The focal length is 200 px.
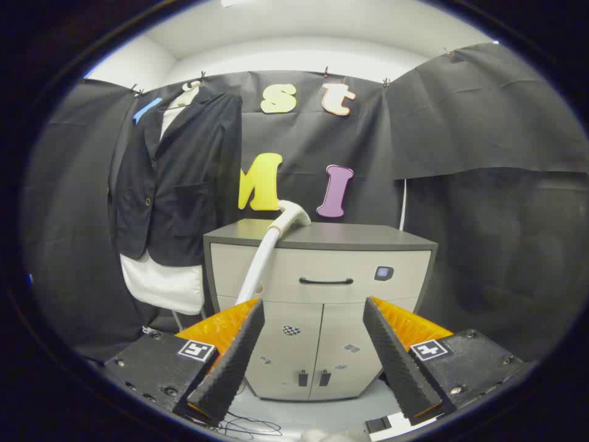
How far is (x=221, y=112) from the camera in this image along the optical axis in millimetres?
482

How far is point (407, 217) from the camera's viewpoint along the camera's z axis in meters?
0.928

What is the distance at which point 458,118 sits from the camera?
1.462ft

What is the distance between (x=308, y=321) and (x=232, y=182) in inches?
18.21

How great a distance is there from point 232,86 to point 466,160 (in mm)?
1230

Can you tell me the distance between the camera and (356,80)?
2.952 feet

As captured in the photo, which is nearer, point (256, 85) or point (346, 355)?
point (346, 355)

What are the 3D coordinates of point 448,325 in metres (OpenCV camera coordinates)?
(0.646, 0.514, 0.551)

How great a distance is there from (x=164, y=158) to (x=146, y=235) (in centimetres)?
24.9

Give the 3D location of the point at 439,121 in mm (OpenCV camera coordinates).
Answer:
(560, -475, 550)

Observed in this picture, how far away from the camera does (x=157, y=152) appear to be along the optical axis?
0.450 metres

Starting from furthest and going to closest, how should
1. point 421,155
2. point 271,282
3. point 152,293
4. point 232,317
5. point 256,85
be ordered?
point 256,85
point 421,155
point 152,293
point 271,282
point 232,317

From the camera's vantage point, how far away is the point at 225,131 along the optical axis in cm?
47.5

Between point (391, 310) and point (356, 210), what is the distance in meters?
0.962

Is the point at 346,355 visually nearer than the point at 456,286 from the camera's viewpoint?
Yes

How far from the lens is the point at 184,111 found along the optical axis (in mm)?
464

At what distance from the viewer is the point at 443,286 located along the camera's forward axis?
2.109ft

